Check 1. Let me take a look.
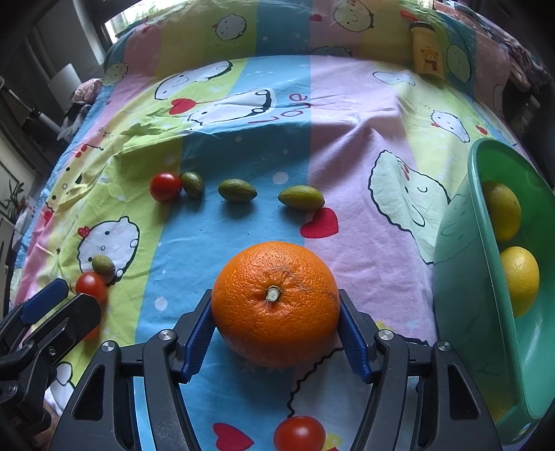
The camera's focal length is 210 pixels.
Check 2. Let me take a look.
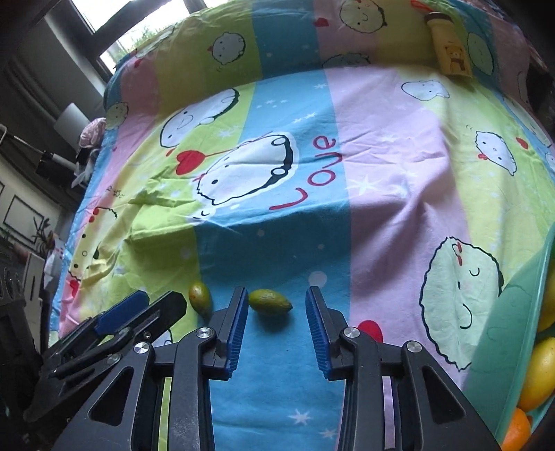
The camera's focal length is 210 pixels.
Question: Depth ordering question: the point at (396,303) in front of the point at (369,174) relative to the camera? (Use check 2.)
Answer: yes

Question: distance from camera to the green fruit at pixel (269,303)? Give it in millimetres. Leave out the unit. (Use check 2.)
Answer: 137

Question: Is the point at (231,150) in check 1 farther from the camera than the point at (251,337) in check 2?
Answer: yes

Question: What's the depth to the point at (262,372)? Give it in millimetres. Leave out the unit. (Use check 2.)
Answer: 130

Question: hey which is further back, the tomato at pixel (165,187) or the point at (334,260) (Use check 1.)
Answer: tomato at pixel (165,187)

